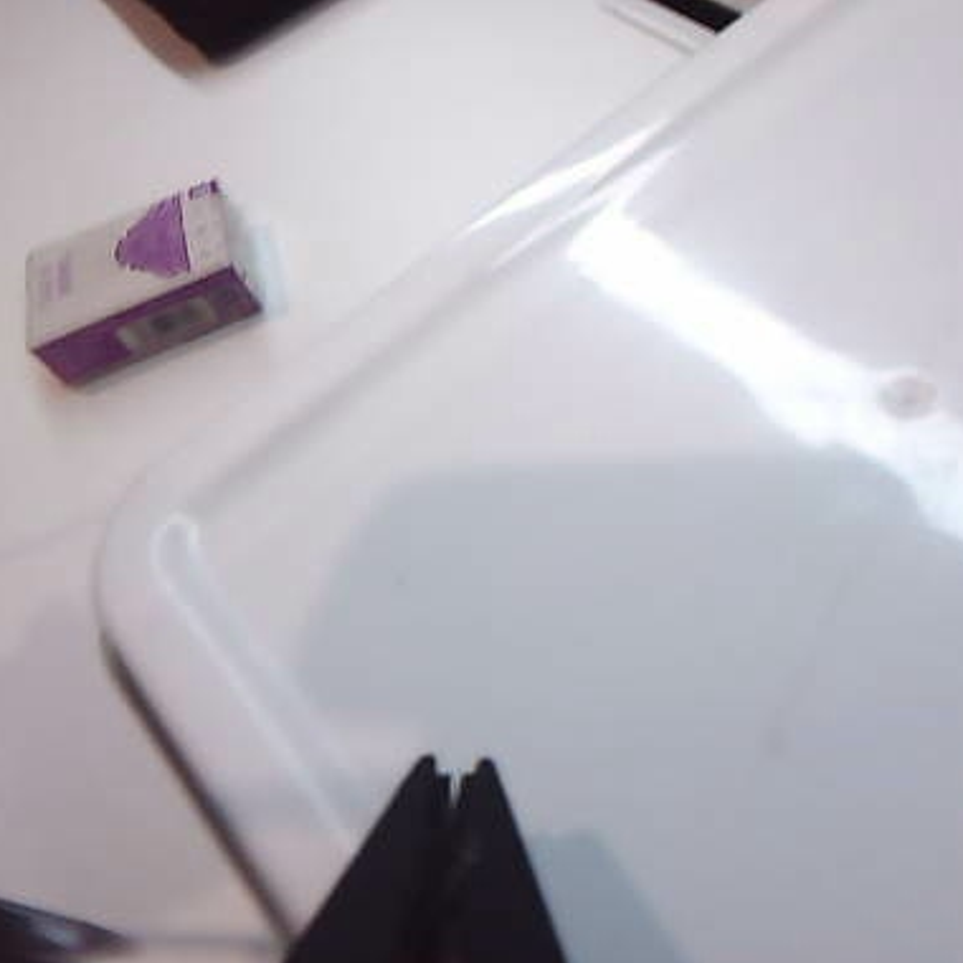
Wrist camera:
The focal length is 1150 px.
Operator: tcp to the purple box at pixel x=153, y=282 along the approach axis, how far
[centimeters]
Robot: Roughly 29 centimeters
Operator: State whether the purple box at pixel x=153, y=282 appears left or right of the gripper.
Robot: Left
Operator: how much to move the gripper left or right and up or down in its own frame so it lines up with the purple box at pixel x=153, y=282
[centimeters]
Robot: 14 centimeters to the left, 10 centimeters down
